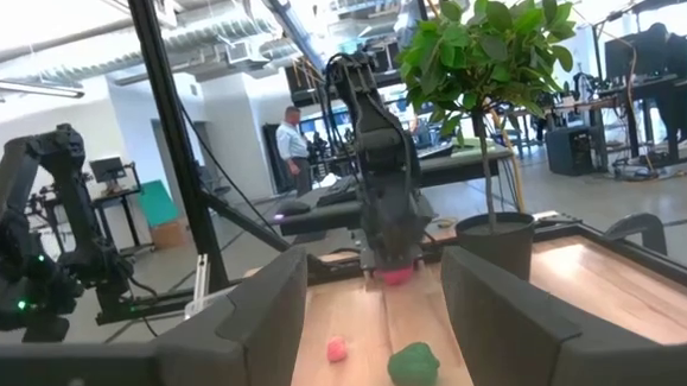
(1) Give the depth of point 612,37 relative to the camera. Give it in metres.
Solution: About 4.041 m
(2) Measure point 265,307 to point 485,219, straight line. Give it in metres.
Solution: About 0.637 m
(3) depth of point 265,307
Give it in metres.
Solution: About 0.069 m
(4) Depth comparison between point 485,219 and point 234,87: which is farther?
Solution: Point 234,87
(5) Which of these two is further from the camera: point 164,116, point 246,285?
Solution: Point 164,116
